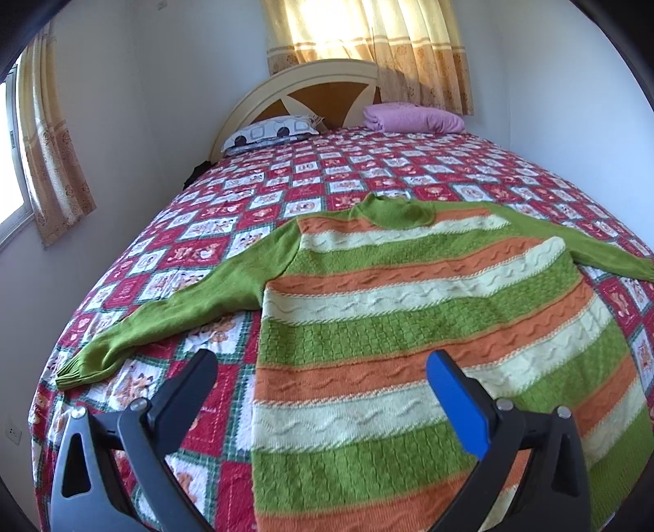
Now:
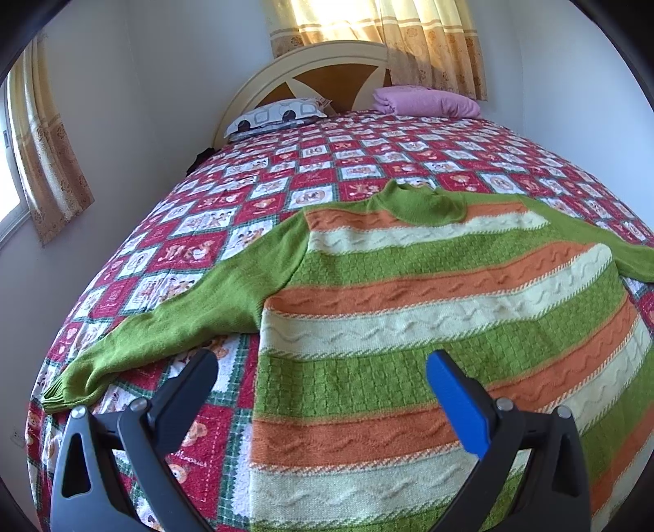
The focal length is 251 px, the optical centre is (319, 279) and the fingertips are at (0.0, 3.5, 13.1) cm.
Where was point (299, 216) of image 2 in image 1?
[292, 223]
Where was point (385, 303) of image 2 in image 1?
[359, 285]
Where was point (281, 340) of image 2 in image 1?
[278, 311]
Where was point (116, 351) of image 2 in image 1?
[134, 330]
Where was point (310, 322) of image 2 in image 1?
[301, 299]
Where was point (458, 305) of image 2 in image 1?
[418, 286]
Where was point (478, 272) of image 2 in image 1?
[437, 263]
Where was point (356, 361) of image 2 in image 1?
[336, 325]
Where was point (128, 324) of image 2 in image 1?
[144, 309]
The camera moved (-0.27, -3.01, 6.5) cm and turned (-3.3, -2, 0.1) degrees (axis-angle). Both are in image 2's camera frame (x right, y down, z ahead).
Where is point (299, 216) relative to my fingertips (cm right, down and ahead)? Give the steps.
Same point in image 1: (292, 223)
Lens distortion: small
Without the rotation = (292, 223) rotated by (3.3, 2, -0.1) degrees = (300, 208)
Parallax in y = 208 − 216 = -8 px, too small to triangulate
Depth ≈ 32.8 cm
Right of the camera = (x − centre x) × depth ÷ focal length = (299 − 319) × 32.8 ÷ 251 = -2.6 cm
Down from the camera = (y − centre y) × depth ÷ focal length = (216 − 279) × 32.8 ÷ 251 = -8.2 cm
From the fingertips = (right, down, depth) − fingertips = (-2.6, -8.2, 32.8) − (0.0, 3.5, 13.1) = (-2.6, -11.7, 19.7) cm
Between the fingers? no
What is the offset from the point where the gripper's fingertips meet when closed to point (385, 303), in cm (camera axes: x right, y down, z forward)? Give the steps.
Same point in image 1: (359, 285)
Lens distortion: small
Without the rotation = (359, 285) rotated by (3.3, 2, -0.1) degrees = (368, 270)
Parallax in y = 270 − 303 = -33 px
Pixels from centre = 270 − 279 = -9 px
Depth = (focal length × move down − pixels from centre × move ahead) ÷ parallax = (251 × (-3.01) − (-9) × 6.5) ÷ (-33) = (-755.51 − (-58.5)) ÷ (-33) = -697.01 ÷ (-33) = 21.1 cm
Right of the camera = (x − centre x) × depth ÷ focal length = (385 − 319) × 21.1 ÷ 251 = 5.5 cm
Down from the camera = (y − centre y) × depth ÷ focal length = (303 − 279) × 21.1 ÷ 251 = 2.0 cm
From the fingertips = (right, down, depth) − fingertips = (5.5, 2.0, 21.1) − (0.0, 3.5, 13.1) = (5.5, -1.5, 8.0) cm
Between the fingers? no
